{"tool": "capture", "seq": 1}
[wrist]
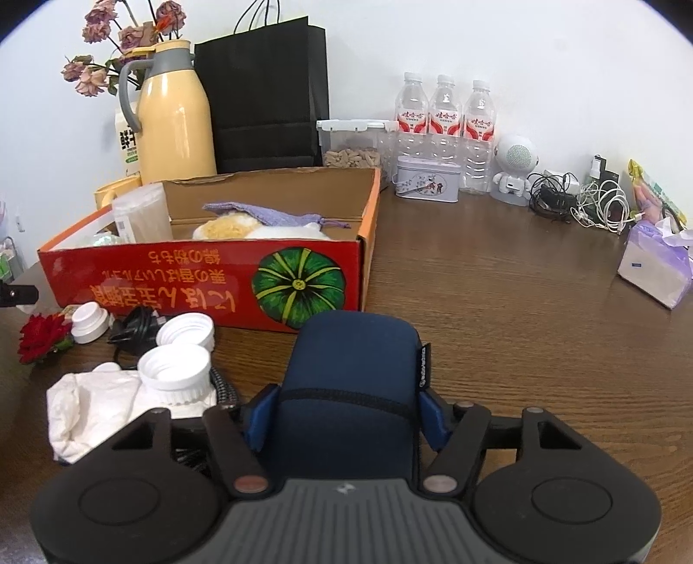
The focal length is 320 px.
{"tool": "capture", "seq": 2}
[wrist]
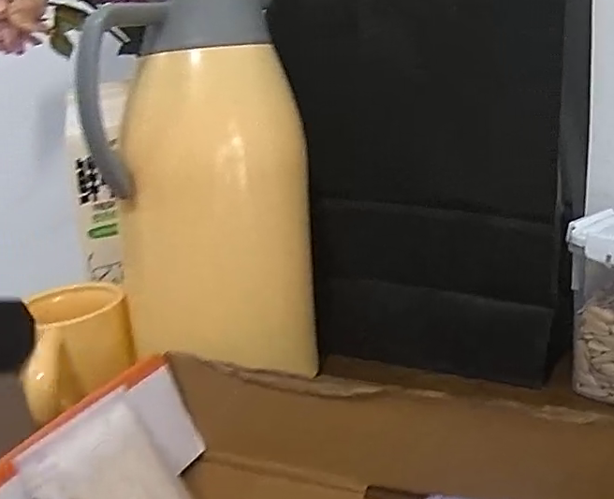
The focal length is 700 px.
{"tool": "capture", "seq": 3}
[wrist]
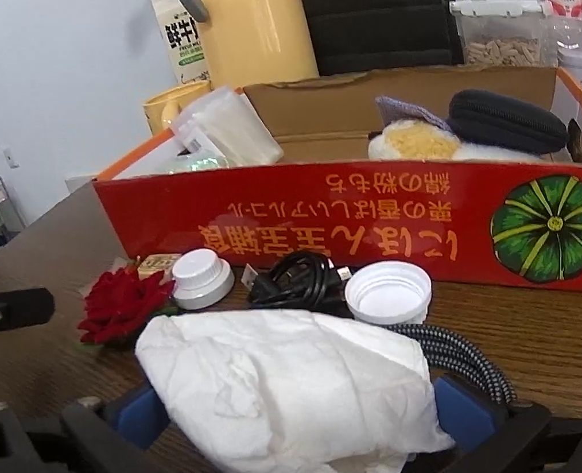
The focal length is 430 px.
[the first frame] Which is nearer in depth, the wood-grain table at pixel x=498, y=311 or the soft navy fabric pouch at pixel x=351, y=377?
the soft navy fabric pouch
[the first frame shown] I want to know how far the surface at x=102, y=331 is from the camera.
0.215 m
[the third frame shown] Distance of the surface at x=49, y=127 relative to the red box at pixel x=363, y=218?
1.327 m
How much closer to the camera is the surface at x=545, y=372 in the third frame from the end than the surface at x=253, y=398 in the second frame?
0.209 m
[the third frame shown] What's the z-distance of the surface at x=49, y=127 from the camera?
1.195 m
